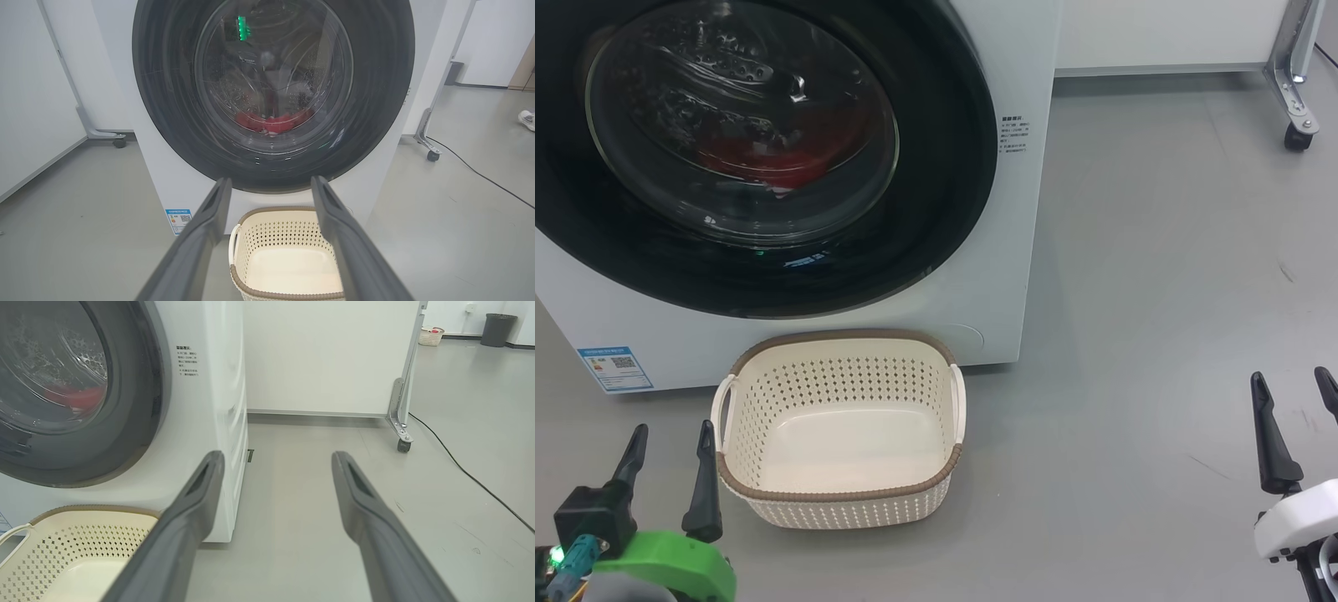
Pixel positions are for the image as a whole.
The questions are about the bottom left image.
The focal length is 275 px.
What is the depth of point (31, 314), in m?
0.42
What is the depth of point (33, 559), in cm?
50.3
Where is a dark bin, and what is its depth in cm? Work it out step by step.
Location: (501, 329)
Opposite edges: (495, 346), (502, 314)
Span in pixels = sqrt((502 - 495)**2 + (346 - 314)**2) = 33 px
Physical span ~ 26.5 cm
Depth = focal length * physical span / span in pixels = 275 * 26.5 / 33 = 220.8 cm
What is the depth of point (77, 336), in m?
0.44
